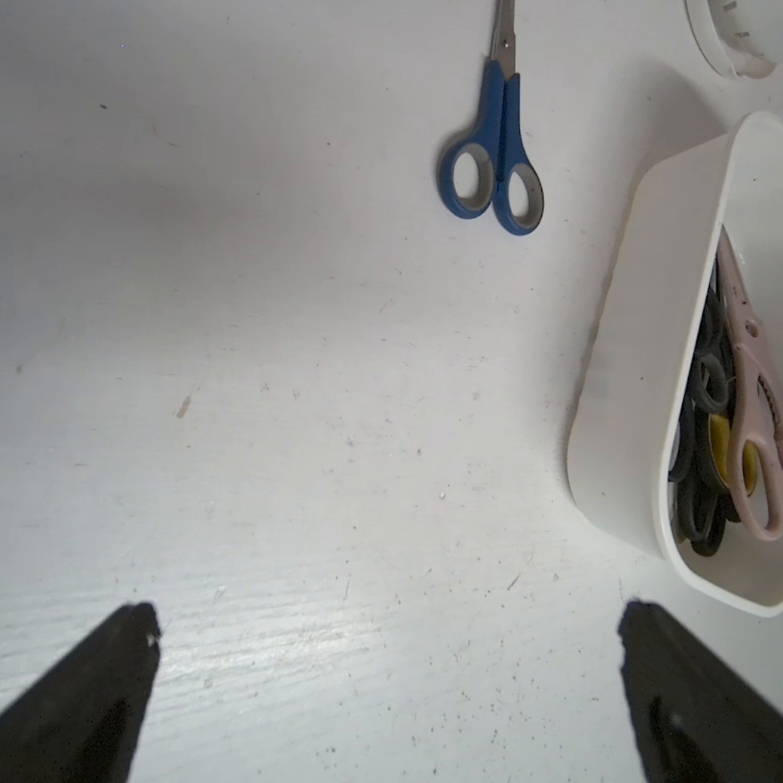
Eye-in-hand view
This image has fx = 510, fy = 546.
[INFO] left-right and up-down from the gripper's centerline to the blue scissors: 5.1 cm right; 5.4 cm up
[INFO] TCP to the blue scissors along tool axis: 20.3 cm
